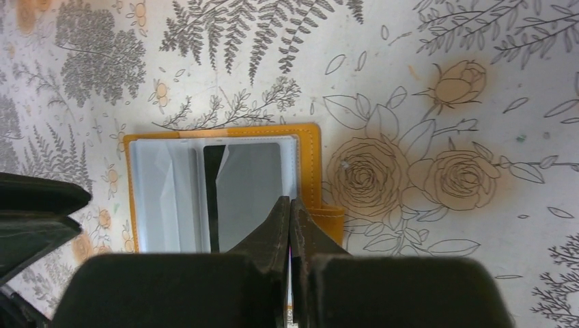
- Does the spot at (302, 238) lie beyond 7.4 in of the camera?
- No.
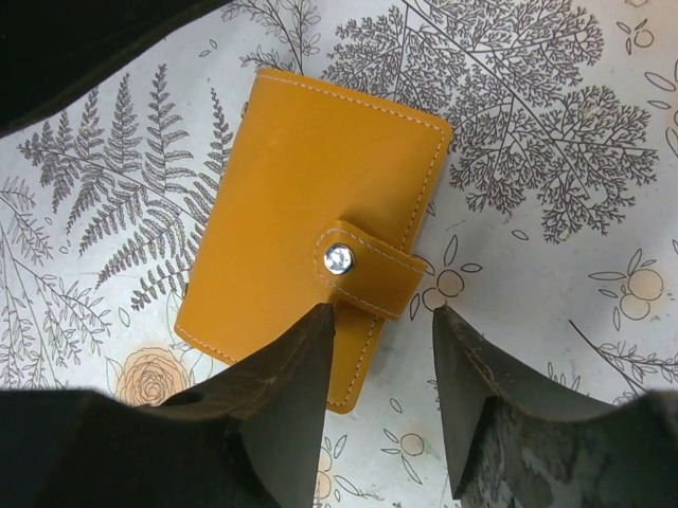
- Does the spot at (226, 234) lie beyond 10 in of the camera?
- No.
